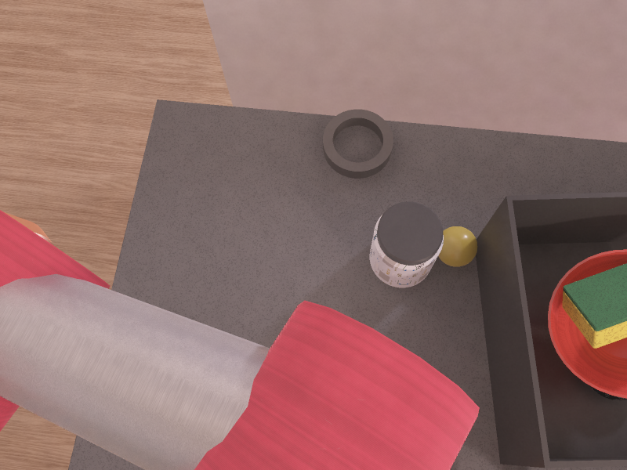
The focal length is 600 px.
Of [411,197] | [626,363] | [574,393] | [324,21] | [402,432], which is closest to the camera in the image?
[402,432]

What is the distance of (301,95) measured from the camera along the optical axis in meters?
1.48

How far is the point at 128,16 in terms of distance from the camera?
200.5 cm

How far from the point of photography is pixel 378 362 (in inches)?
9.94

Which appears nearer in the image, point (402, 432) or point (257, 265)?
point (402, 432)

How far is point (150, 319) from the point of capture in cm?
31.7

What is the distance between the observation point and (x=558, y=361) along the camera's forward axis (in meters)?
0.81

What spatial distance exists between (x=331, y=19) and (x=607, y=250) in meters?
0.69

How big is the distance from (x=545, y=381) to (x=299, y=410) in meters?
0.64

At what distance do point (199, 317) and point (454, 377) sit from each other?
359 mm

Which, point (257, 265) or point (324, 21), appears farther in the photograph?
point (324, 21)

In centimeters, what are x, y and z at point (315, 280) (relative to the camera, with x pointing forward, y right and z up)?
(85.6, 0.3, -6.4)

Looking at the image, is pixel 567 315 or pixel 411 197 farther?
pixel 411 197

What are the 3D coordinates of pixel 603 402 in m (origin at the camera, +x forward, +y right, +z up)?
(0.786, 0.381, -0.219)

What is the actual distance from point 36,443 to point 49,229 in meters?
0.59

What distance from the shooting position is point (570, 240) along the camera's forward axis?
85.1 cm

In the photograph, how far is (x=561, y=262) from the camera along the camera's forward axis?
85.1 cm

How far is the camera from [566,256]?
854 millimetres

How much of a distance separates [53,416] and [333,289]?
1.838 ft

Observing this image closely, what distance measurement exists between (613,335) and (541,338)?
0.484 feet

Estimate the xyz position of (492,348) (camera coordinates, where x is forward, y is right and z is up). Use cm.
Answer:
(78.7, 23.5, -15.0)

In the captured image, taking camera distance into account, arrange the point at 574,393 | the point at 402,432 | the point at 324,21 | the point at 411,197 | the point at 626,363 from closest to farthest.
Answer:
the point at 402,432
the point at 626,363
the point at 574,393
the point at 411,197
the point at 324,21

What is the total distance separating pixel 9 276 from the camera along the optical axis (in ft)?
1.13
